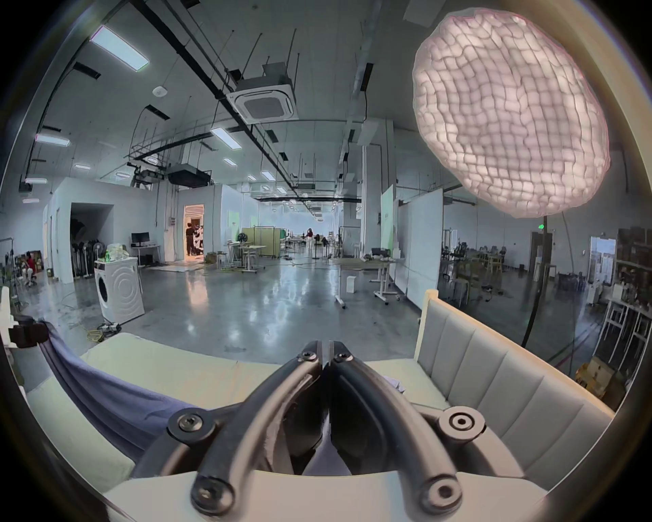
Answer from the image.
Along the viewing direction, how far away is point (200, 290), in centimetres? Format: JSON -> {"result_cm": 340.6}
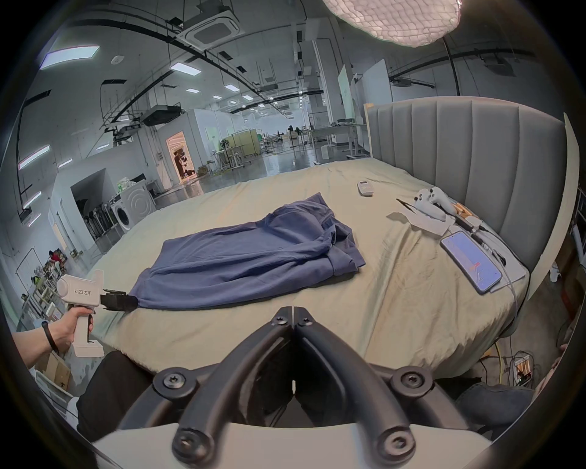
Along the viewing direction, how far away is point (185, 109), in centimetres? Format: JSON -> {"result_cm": 504.5}
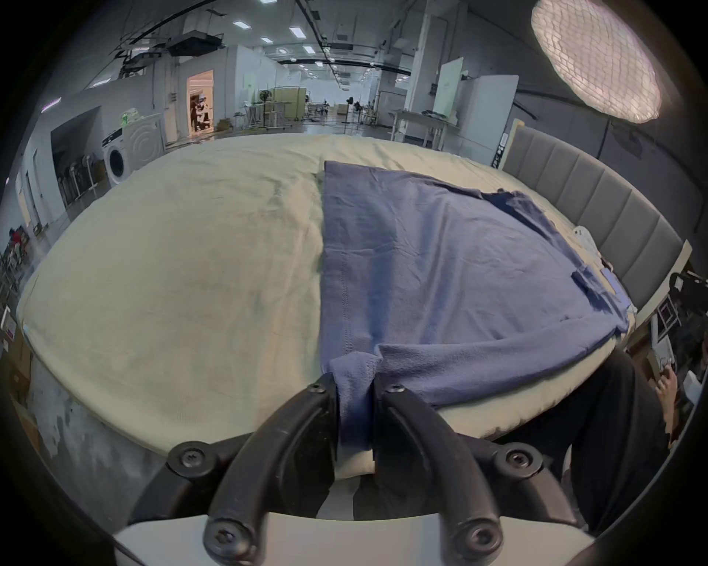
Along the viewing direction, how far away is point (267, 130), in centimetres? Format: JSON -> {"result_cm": 382.5}
